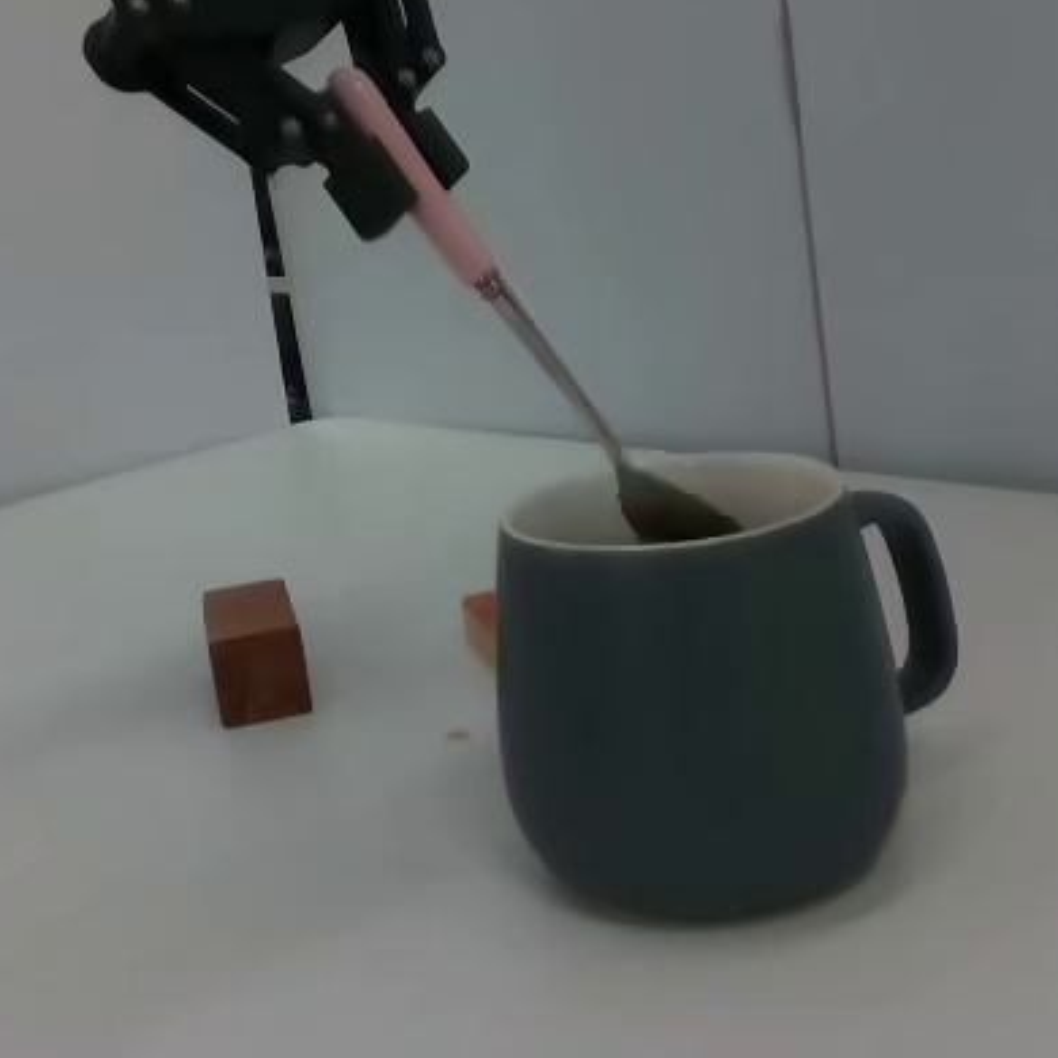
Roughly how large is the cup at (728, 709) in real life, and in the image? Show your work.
True size ≈ 11.1 cm
Edges: (728, 457), (728, 918)
Apparent size = 918 - 457 = 461 px
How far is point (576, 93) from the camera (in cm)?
80.1
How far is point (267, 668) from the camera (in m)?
0.523
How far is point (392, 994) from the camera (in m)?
0.354
